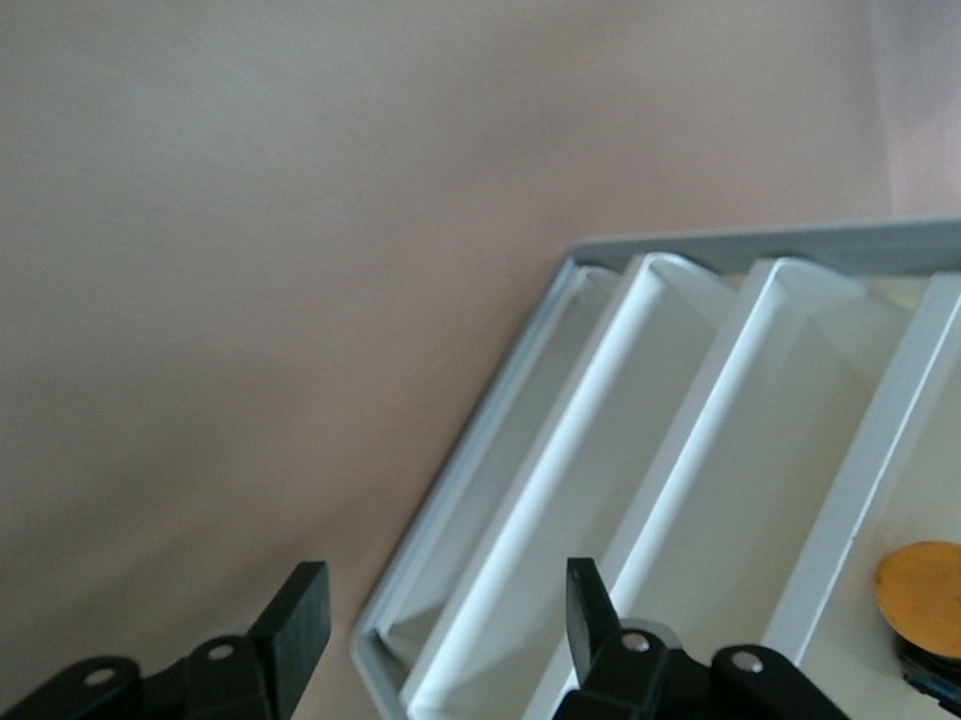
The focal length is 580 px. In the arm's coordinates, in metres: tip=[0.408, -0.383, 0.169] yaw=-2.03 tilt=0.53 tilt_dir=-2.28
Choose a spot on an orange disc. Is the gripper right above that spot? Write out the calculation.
Orange disc: at (919, 578)
Going straight down, the gripper lands at: (305, 423)
Gap right in the image ≈ 0.156 m
Gap up in the image ≈ -0.021 m
Image right, in the arm's axes = (cos(yaw), sin(yaw)) = (cos(-2.03), sin(-2.03)) = (-0.443, -0.896)
Image up, in the arm's axes = (-sin(yaw), cos(yaw)) = (0.896, -0.443)
Move = gap right × image right + gap up × image up = 0.156 × (-0.443, -0.896) + (-0.021) × (0.896, -0.443) = (-0.088, -0.130) m
Target = tip + move = (0.408, -0.383) + (-0.088, -0.130) = (0.320, -0.513) m
Length of the move = √((-0.088)² + (-0.130)²) = 0.157 m
Lined up (within 0.02 m)? 0.157 ≥ 0.02, so no
